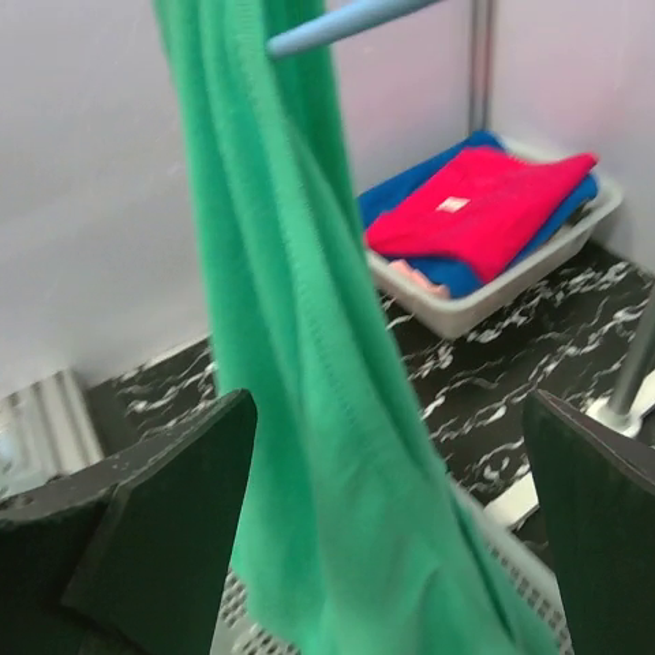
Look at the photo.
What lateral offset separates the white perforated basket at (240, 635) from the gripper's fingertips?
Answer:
left: 132 millimeters
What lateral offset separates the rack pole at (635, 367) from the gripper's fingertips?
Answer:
right: 234 millimeters
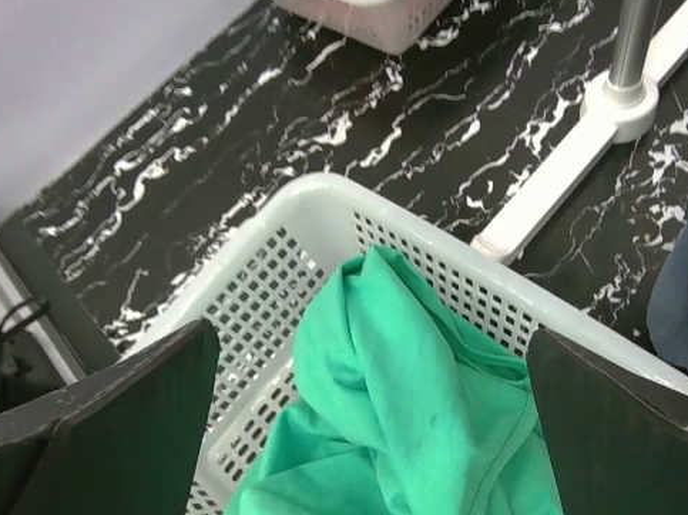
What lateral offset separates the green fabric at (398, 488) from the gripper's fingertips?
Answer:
right: 15 millimeters
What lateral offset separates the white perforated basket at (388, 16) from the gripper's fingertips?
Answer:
right: 17 millimeters
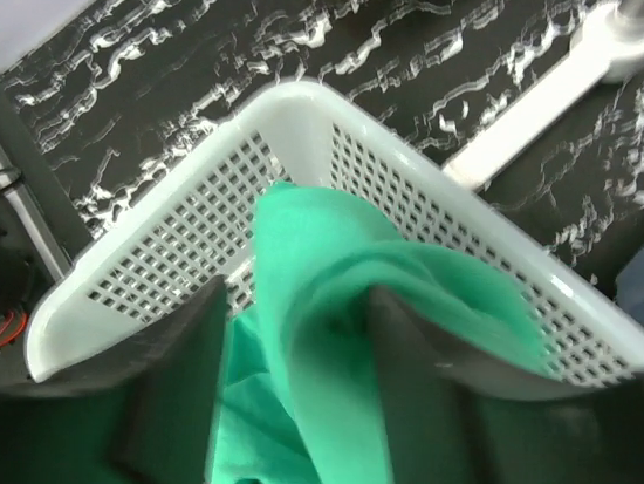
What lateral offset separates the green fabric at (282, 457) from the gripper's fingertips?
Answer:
left: 6 millimeters
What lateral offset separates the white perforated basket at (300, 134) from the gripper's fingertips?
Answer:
right: 4 millimeters
